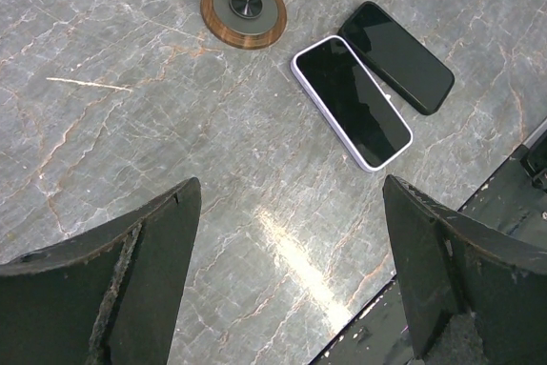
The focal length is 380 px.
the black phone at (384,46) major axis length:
15.1 cm
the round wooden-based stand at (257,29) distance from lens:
39.4 cm
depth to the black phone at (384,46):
44.2 cm
